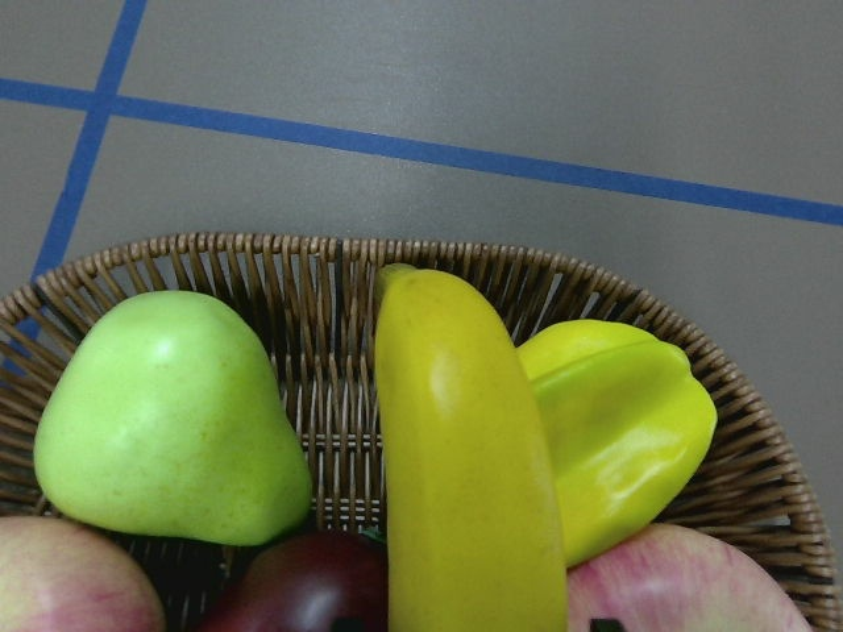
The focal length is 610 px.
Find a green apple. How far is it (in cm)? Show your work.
Pixel: (165, 437)
Edge pixels: (165, 534), (192, 292)
Size in the image = √((192 - 165)² + (534 - 292)²) = 244 px
Actual size ≈ 7.2 cm
Distance = focal length · actual size / size in the image = 610 · 7.2 / 244 = 18.0 cm
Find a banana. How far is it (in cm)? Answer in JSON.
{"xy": [472, 512], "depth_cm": 12.7}
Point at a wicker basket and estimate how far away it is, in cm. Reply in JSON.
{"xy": [299, 289], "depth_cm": 22.0}
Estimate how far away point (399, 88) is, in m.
0.28
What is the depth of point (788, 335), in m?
0.26
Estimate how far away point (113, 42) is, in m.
0.28
